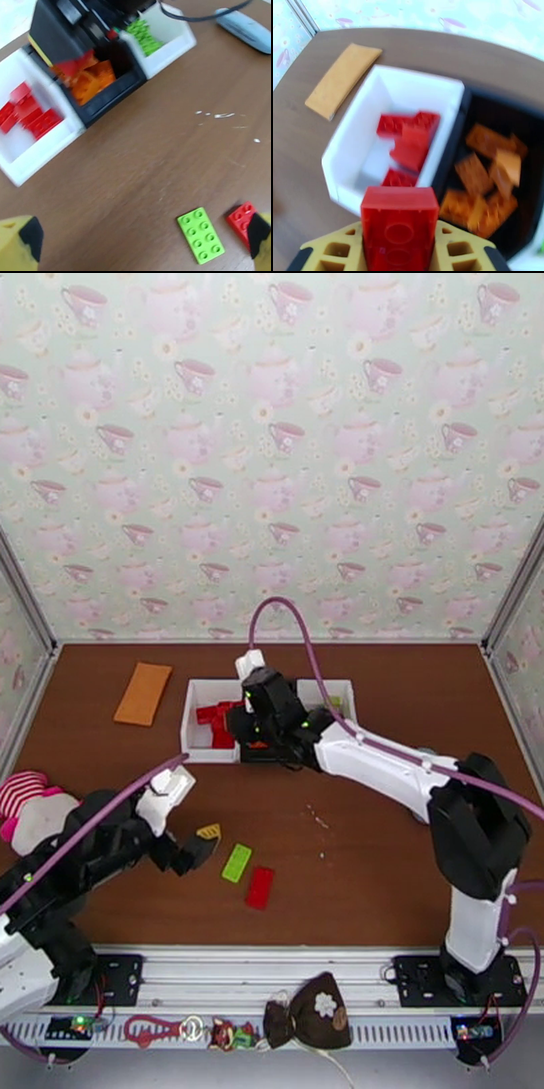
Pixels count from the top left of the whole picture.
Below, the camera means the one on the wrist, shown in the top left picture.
The flat lime-green brick at (x=201, y=234), relative to the gripper: left side or right side?
A: right
B: left
Answer:
A
How far does the camera sit from the loose red brick at (x=240, y=216)?
A: 13 cm
B: 24 cm
Answer:
B
by how far is the flat lime-green brick at (x=201, y=234) above or below the gripper axis in the wrist cam image
A: up by 14 cm
B: down by 14 cm
Answer:
B
Along the tool's pointing axis, how far past the tip is the flat lime-green brick at (x=201, y=234)?
A: 16 cm
B: 9 cm
Answer:
B
